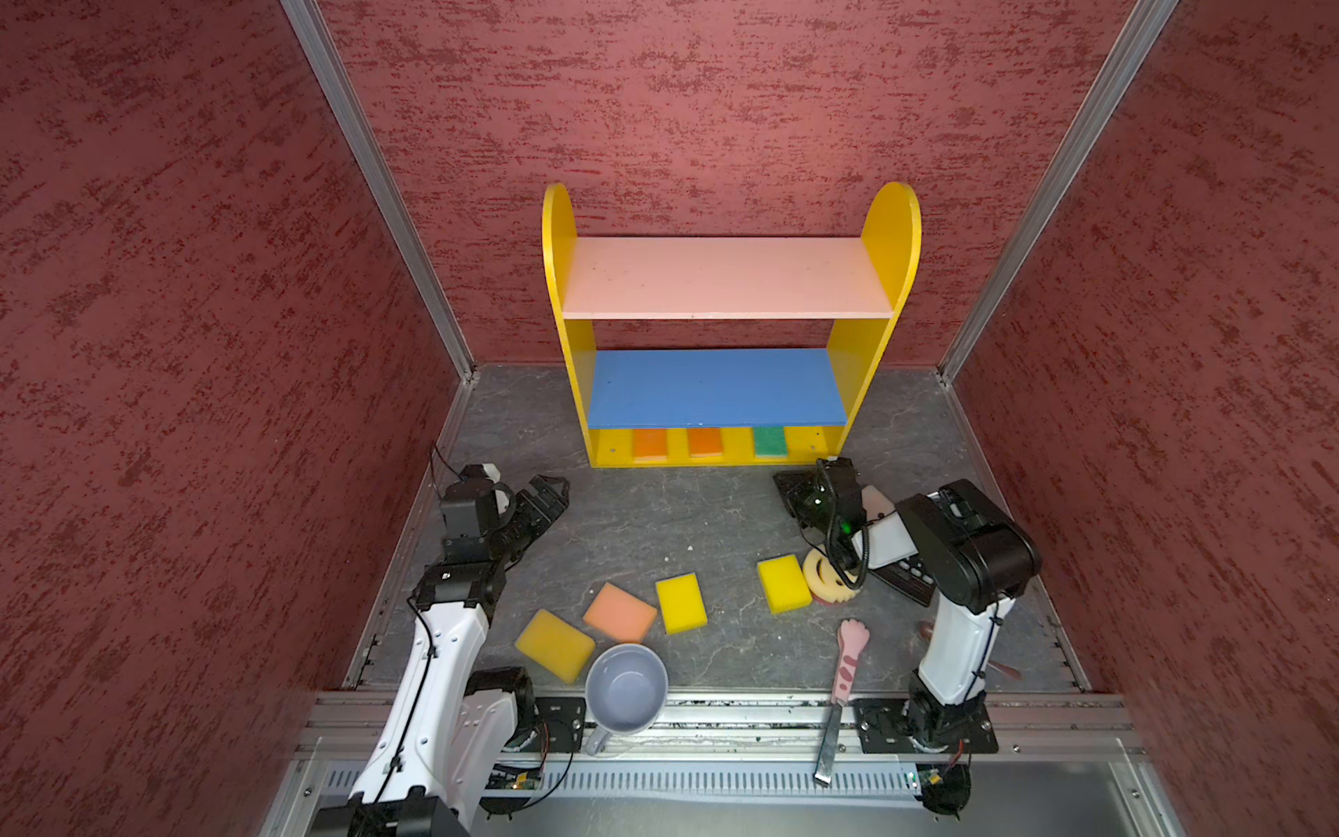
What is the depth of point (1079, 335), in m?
0.87
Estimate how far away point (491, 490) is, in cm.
62.9
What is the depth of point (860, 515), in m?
0.81
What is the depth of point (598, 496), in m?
1.02
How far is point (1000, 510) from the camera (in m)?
0.56
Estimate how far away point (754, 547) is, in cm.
94.5
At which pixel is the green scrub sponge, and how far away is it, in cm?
(769, 441), 107.6 cm
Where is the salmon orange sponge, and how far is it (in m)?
(616, 614), 0.842 m
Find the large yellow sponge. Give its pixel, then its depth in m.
(549, 639), 0.823 m
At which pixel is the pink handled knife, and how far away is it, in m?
(852, 635), 0.820 m
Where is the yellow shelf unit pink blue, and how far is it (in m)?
(643, 409), 0.936 m
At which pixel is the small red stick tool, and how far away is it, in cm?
(1013, 672), 81.1 cm
